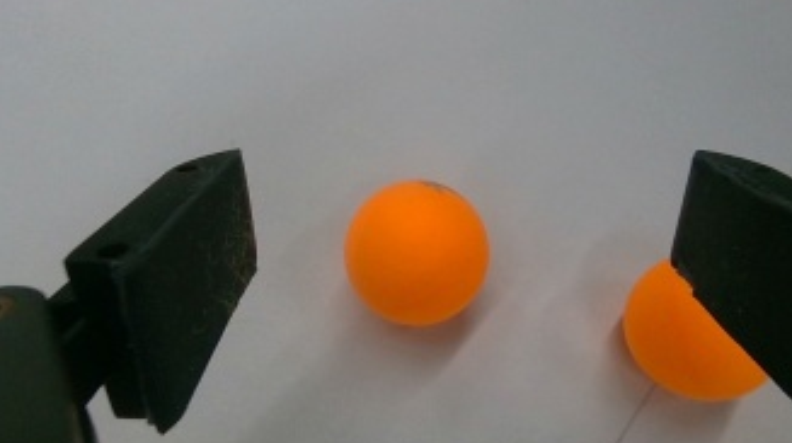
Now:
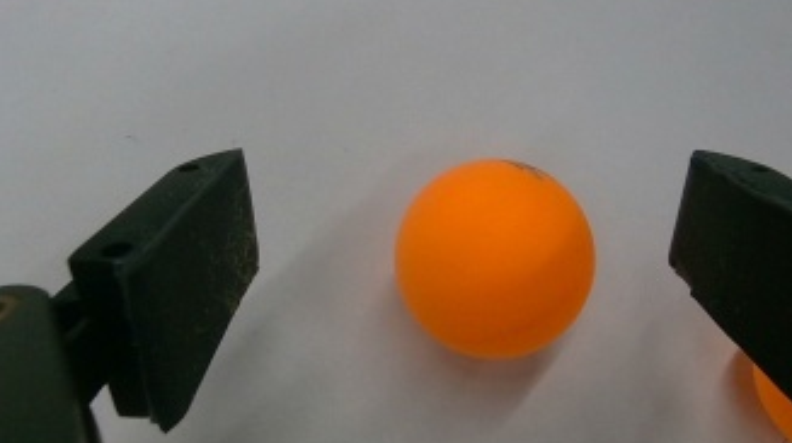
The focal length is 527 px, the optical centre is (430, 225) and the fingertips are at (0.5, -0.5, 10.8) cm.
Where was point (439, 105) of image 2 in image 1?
[387, 141]
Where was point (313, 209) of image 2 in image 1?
[288, 225]
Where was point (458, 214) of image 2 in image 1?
[386, 222]
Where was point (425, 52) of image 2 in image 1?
[376, 98]
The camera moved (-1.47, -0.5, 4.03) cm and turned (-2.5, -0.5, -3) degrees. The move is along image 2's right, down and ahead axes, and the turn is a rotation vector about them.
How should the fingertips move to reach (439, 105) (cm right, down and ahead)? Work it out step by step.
Same point in image 1: (387, 141)
Lens distortion: small
Without the rotation = (387, 141) rotated by (2.5, 0.5, 3) degrees = (396, 115)
Parallax in x = 396 − 439 = -43 px
Pixels from centre = 396 − 430 = -34 px
Depth = (focal length × move right − pixels from centre × move ahead) ÷ parallax = (527 × (-1.47) − (-34) × 4.03) ÷ (-43) = (-774.69 − (-137.02)) ÷ (-43) = -637.67 ÷ (-43) = 14.8 cm
Right of the camera = (x − centre x) × depth ÷ focal length = (439 − 430) × 14.8 ÷ 527 = 0.3 cm
Down from the camera = (y − centre y) × depth ÷ focal length = (105 − 225) × 14.8 ÷ 527 = -3.4 cm
Offset = (right, down, depth) − fingertips = (0.3, -3.4, 14.8) − (0.5, -0.5, 10.8) = (-0.2, -2.9, 4.0) cm
Between the fingers? no
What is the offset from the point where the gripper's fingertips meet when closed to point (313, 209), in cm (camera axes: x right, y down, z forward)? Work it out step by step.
Same point in image 1: (288, 225)
Lens distortion: small
Without the rotation = (288, 225) rotated by (2.5, 0.5, 3) degrees = (294, 195)
Parallax in x = 294 − 313 = -19 px
Pixels from centre = 294 − 430 = -136 px
Depth = (focal length × move right − pixels from centre × move ahead) ÷ parallax = (527 × (-1.47) − (-136) × 4.03) ÷ (-19) = (-774.69 − (-548.08)) ÷ (-19) = -226.61 ÷ (-19) = 11.9 cm
Right of the camera = (x − centre x) × depth ÷ focal length = (313 − 430) × 11.9 ÷ 527 = -2.6 cm
Down from the camera = (y − centre y) × depth ÷ focal length = (209 − 225) × 11.9 ÷ 527 = -0.4 cm
Offset = (right, down, depth) − fingertips = (-2.6, -0.4, 11.9) − (0.5, -0.5, 10.8) = (-3.1, 0.1, 1.1) cm
Between the fingers? maybe
